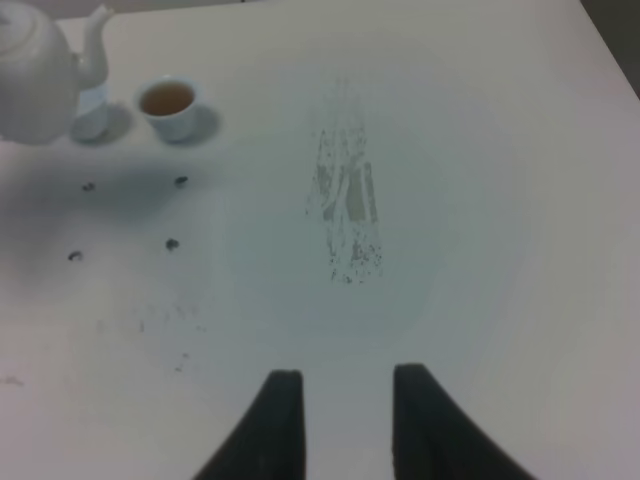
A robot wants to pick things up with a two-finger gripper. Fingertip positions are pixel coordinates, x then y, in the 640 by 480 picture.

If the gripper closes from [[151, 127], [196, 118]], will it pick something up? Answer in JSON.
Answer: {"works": false, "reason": "too_narrow"}

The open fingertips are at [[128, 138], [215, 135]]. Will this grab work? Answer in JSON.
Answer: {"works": true}

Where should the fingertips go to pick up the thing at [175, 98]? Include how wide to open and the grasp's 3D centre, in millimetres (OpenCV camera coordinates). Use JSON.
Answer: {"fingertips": [[130, 133], [217, 112]], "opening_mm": 77, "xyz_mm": [-126, -106, 531]}

